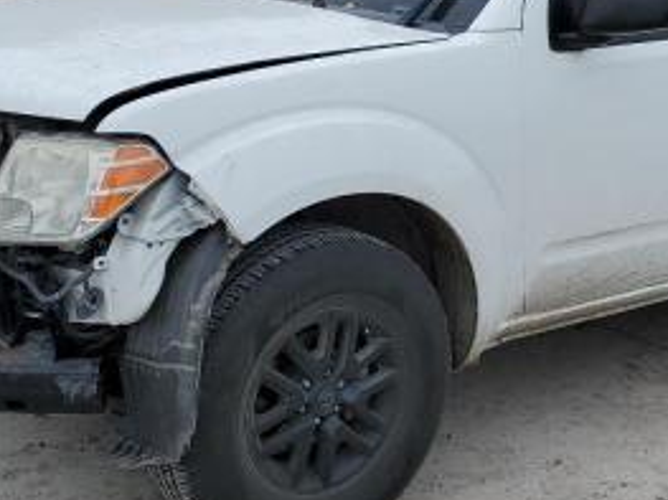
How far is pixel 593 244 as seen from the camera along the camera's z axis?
3.83 meters

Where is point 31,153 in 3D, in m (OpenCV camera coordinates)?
(-0.66, -0.21, 3.03)

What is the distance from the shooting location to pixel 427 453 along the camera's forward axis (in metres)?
3.70

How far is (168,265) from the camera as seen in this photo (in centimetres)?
303

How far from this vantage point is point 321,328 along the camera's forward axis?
324cm

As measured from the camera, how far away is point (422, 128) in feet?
11.0

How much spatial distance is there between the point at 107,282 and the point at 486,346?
3.98 feet

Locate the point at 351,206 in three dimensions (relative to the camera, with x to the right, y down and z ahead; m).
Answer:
(0.04, -0.11, 3.43)

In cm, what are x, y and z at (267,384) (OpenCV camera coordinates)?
(-15, 31, 321)

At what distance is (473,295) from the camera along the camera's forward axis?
11.8ft

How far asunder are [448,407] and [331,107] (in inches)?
59.4

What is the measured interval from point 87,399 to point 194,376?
234 millimetres

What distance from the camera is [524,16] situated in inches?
139

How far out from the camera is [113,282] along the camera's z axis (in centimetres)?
297

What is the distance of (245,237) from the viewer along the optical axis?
301 centimetres

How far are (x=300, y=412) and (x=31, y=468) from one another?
999 mm
